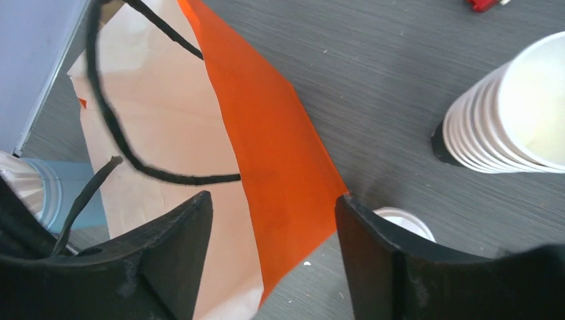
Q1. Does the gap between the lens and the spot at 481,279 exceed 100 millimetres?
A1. No

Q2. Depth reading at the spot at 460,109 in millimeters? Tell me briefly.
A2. Looks like 262 millimetres.

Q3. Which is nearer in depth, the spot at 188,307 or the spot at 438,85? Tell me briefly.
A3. The spot at 188,307, it seems.

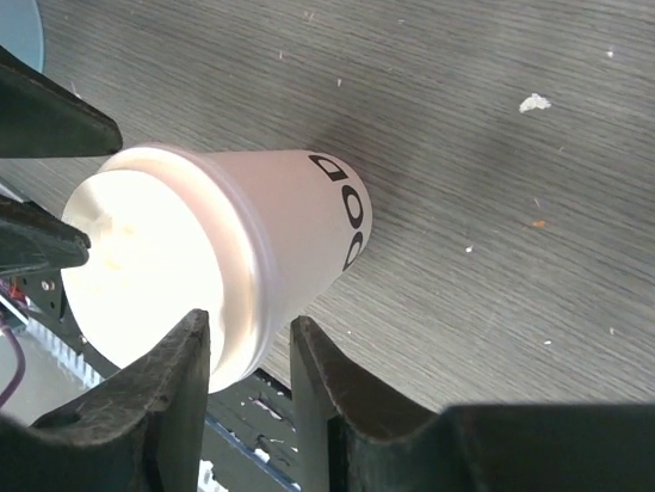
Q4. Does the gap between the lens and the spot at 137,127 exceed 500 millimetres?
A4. No

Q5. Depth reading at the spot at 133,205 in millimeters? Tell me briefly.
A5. Looks like 156 millimetres.

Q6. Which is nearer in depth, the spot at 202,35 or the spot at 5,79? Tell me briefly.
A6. The spot at 5,79, it seems.

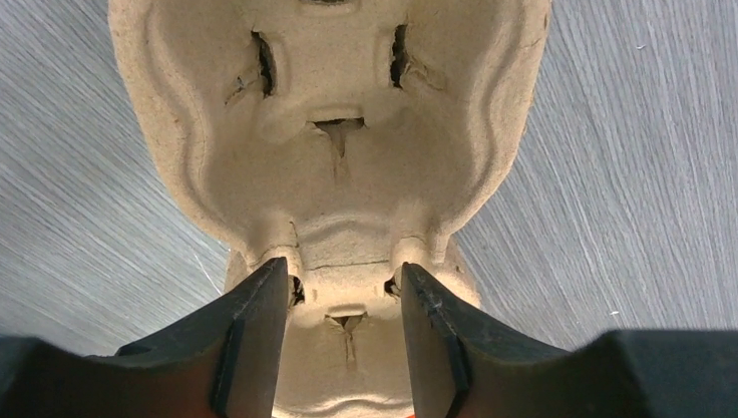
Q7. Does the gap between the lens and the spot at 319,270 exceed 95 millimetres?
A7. Yes

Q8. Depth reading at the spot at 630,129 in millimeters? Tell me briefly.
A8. Looks like 236 millimetres.

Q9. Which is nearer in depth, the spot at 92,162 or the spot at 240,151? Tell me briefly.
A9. The spot at 240,151, it seems.

